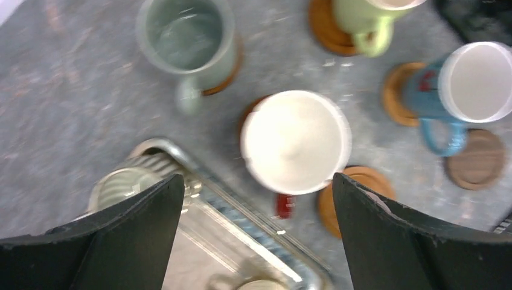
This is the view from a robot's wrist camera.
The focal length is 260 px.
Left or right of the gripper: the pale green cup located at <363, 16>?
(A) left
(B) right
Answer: (B) right
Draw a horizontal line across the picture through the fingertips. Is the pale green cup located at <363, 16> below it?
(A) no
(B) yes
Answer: (A) no
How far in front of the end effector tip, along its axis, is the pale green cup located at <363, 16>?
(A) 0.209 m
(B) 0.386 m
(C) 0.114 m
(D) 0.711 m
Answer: (A) 0.209 m
